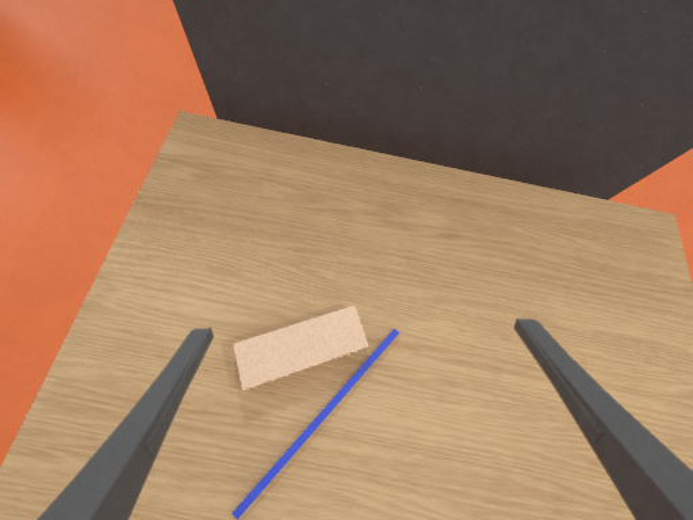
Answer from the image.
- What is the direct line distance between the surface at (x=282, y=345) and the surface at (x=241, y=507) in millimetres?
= 167
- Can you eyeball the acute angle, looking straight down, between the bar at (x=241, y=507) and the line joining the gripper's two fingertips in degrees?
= 45
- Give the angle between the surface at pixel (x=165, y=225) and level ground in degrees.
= 0
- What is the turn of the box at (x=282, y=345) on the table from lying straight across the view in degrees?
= 19
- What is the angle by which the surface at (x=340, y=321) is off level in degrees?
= 0
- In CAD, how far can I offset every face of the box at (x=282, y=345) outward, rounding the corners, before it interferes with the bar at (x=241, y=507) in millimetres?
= 10
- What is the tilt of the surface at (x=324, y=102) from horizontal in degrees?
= 90
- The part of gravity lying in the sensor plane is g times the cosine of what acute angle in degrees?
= 68
